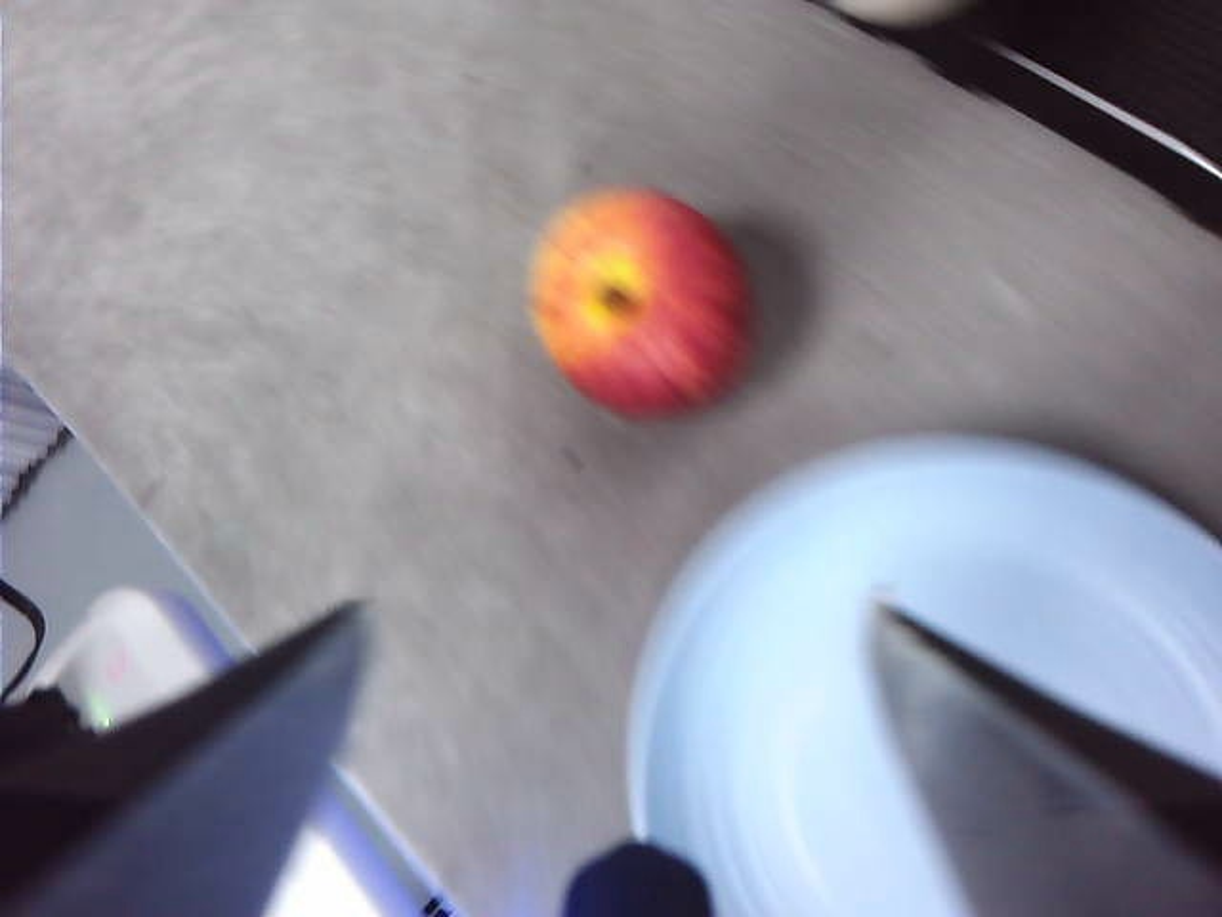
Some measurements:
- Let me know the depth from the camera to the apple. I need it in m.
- approx. 0.282 m
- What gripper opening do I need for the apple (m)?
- approx. 0.077 m
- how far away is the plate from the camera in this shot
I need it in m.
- approx. 0.271 m
